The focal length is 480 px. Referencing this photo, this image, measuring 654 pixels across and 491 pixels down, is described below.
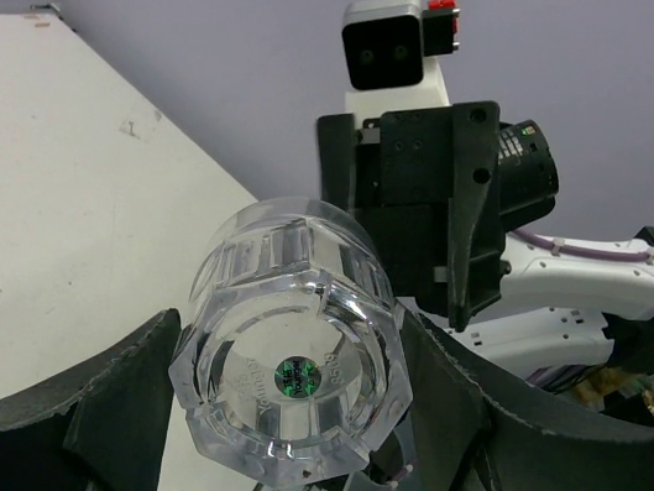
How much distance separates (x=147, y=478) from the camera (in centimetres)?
11.6

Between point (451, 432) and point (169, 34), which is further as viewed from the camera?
point (169, 34)

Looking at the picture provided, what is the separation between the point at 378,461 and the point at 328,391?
485mm

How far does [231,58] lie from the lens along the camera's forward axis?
0.786m

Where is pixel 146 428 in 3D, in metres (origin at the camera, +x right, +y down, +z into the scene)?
(-0.044, 0.045, 0.115)

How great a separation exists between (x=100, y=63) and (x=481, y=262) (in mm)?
773

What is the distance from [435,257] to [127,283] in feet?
1.345

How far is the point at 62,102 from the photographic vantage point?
67.5cm

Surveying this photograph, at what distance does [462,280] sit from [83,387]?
0.165 metres

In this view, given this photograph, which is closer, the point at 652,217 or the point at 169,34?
the point at 652,217

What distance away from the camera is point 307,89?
2.503 feet

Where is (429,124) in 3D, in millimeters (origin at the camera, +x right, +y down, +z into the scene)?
(54, -64, 258)

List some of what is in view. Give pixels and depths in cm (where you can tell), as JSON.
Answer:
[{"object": "clear faceted plastic tumbler", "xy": [286, 262]}, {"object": "tiny round green-and-black sticker", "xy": [289, 375], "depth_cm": 13.4}]

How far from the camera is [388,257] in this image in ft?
0.860

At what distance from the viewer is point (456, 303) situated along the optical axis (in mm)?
213

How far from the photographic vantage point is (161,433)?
0.126m

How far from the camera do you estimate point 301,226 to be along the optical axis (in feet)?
0.520

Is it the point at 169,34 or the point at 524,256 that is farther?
the point at 169,34
